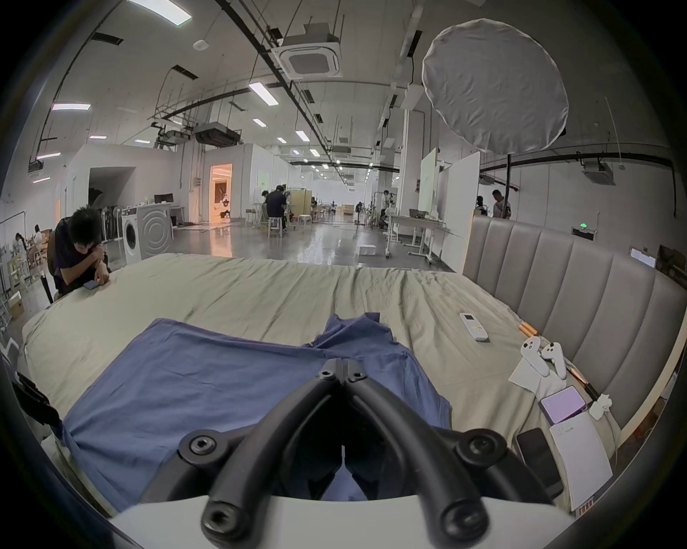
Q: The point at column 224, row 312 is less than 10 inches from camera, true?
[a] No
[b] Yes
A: a
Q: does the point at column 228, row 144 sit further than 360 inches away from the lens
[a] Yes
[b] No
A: b
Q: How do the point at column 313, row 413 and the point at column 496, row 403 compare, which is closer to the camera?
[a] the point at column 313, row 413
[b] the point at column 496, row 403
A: a
